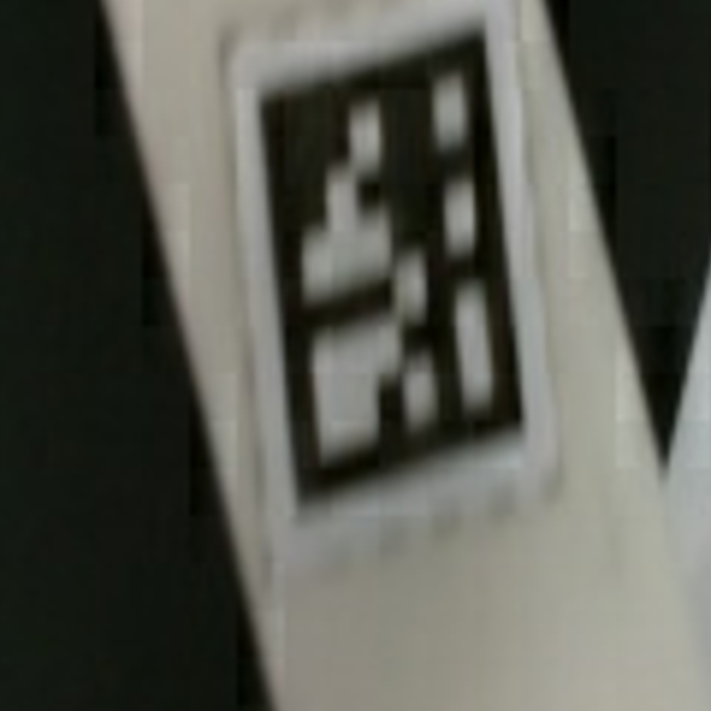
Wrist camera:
(1) How far off is the point at 518,666 from whoever took this picture? Report lengths in cm. Just the number.
Solution: 7.9
(2) How far off is the point at 334,684 from whoever took this picture? Report lengths in cm. Just the number.
Solution: 8.1
(3) How far off is the point at 405,696 from whoever took this picture? Report lengths in cm. Just the number.
Solution: 8.0
(4) How far off is the point at 168,678 from whoever took this picture? Report lengths in cm. Just the number.
Solution: 11.6
(5) How far off is the point at 145,26 from whoever took this picture? Report lengths in cm. Just the number.
Solution: 8.5
(6) How far off is the point at 228,204 from whoever took this picture? Report lengths in cm. Just the number.
Solution: 8.4
